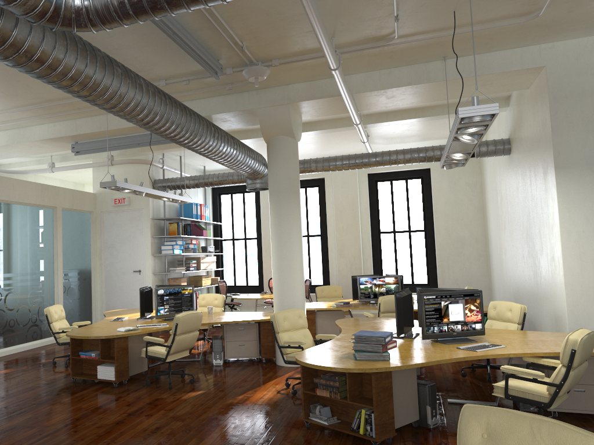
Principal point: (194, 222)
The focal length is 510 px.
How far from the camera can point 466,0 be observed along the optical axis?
5.54m

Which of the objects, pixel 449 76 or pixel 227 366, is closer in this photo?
pixel 449 76

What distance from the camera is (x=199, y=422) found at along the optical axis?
218 inches

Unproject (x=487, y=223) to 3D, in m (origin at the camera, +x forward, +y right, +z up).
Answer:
(12.60, 7.18, -0.02)

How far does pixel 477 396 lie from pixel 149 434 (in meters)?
3.94

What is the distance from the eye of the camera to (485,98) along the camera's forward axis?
9.20 metres

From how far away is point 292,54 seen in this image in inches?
270

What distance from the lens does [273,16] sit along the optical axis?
577 centimetres

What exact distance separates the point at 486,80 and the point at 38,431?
24.2 ft

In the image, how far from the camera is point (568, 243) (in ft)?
21.6

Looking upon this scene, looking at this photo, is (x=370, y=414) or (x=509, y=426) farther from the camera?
(x=370, y=414)

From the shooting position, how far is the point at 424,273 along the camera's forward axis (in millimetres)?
20701

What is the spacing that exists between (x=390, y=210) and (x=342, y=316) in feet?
40.4

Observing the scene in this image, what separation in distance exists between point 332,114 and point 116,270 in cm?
667

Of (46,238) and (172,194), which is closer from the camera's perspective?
(172,194)

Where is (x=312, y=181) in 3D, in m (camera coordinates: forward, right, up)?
(14.94, 3.45, 1.20)

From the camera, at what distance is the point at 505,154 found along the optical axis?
9439 mm

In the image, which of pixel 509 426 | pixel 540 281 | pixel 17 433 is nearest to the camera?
pixel 509 426

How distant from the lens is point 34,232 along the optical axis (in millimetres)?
11055

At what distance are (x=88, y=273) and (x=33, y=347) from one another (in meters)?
2.58

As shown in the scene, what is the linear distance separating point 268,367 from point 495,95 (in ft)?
20.2

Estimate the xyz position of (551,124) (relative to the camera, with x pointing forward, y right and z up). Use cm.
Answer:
(671, 467, 128)

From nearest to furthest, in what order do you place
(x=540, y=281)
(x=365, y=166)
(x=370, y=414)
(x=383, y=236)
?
1. (x=370, y=414)
2. (x=540, y=281)
3. (x=365, y=166)
4. (x=383, y=236)
